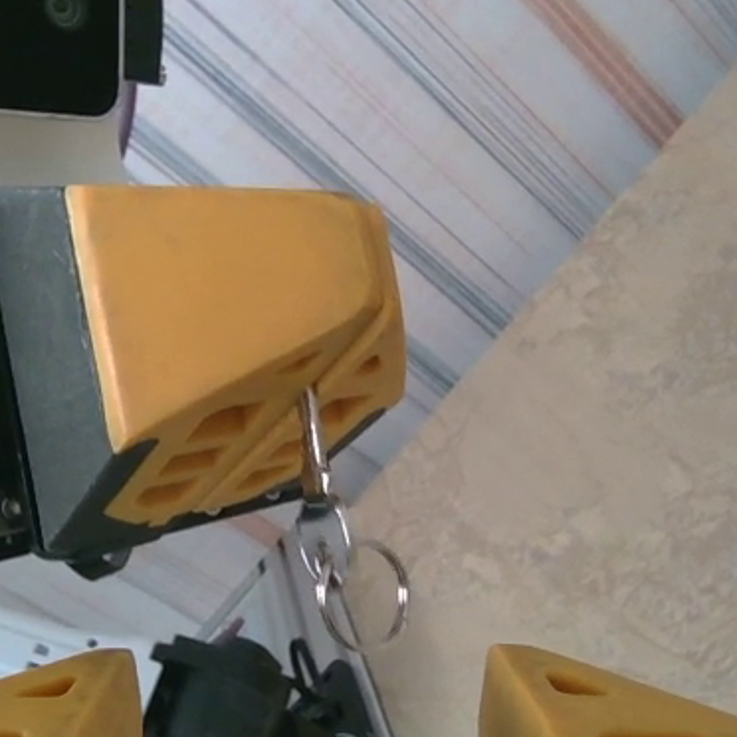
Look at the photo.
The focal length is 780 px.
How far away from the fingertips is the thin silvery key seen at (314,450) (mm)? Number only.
35
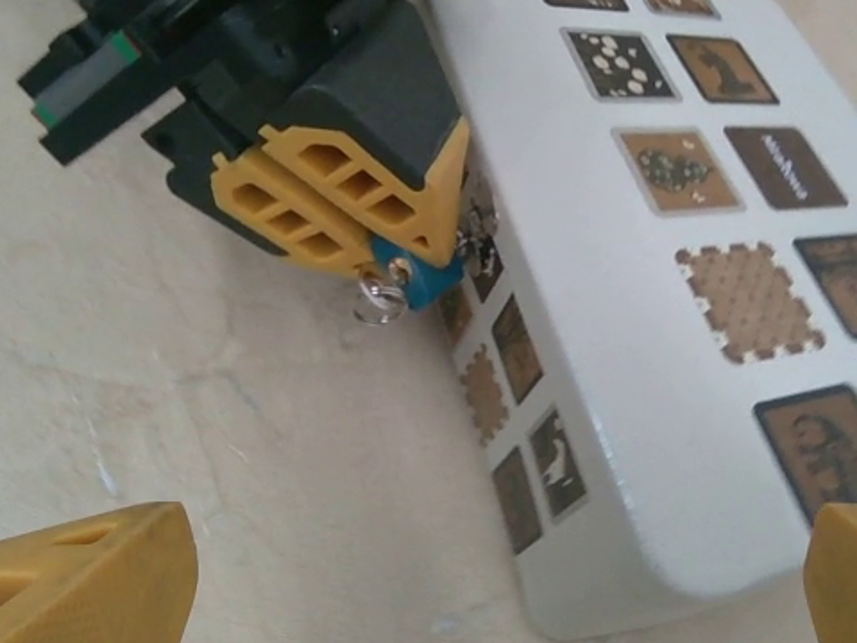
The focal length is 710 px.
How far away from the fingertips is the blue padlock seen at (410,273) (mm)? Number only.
113
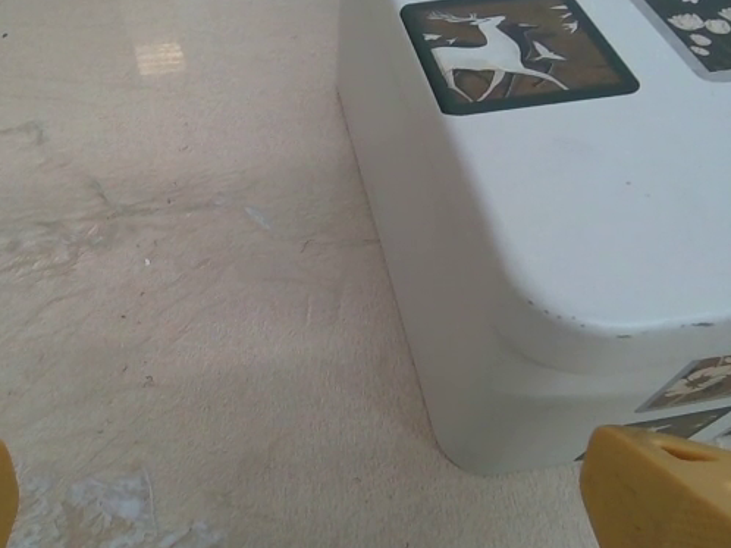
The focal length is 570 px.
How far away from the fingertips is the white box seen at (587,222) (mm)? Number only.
61
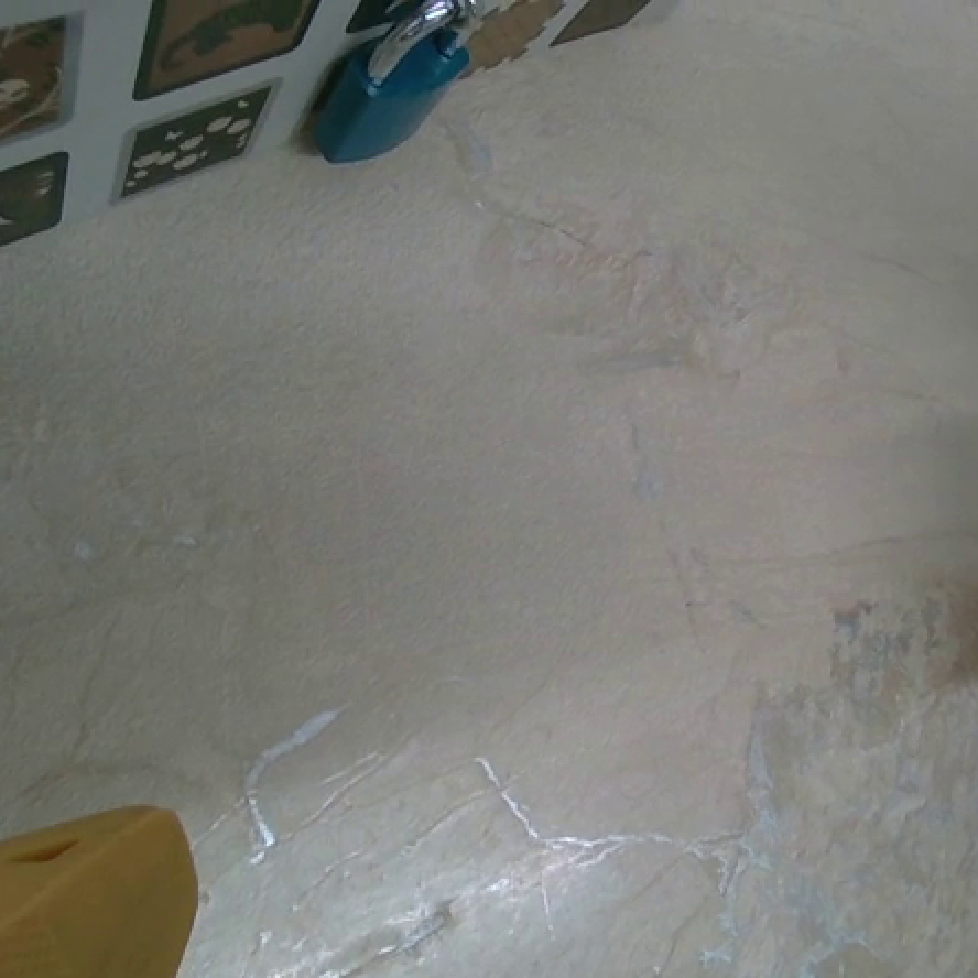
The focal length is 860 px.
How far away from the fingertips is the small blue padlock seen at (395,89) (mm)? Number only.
130
